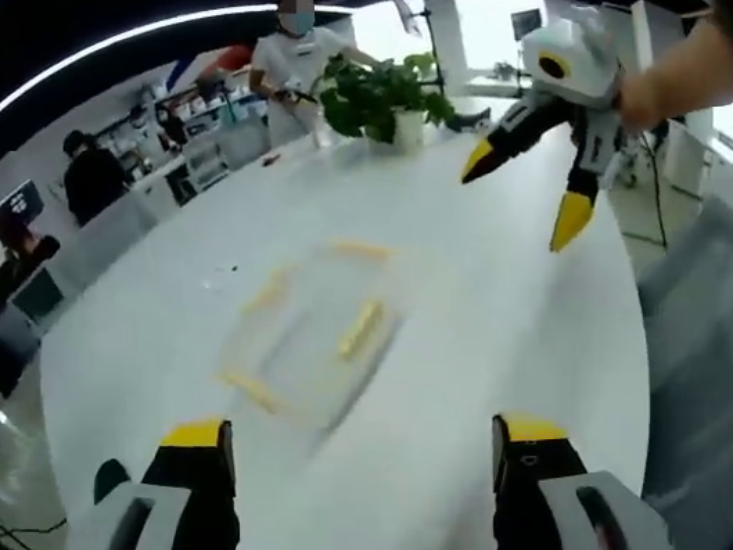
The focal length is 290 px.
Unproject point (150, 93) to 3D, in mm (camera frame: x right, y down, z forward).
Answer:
(-3404, -2933, 3033)

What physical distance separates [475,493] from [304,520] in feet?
0.437

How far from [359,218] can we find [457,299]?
0.251m

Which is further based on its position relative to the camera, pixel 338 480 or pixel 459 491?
pixel 338 480

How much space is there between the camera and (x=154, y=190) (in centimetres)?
218.4

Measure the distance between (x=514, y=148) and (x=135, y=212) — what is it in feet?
3.506

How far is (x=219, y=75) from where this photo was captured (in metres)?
2.970

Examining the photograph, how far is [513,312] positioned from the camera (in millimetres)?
287

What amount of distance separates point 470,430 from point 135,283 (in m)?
0.697

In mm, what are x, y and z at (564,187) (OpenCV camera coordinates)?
(399, -179, 476)

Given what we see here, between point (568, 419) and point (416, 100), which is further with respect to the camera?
point (416, 100)

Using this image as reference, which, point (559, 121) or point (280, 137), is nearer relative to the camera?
point (559, 121)

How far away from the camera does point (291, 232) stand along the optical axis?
0.512m

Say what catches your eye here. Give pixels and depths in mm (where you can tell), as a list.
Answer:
- yellow latches (359, 327): 220 mm
- clear plastic food container (313, 340)
- white table (466, 312): 302 mm

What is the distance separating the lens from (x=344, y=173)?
700 millimetres

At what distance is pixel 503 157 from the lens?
24.4cm

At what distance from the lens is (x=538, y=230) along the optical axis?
0.387 metres

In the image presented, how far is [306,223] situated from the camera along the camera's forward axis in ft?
1.725
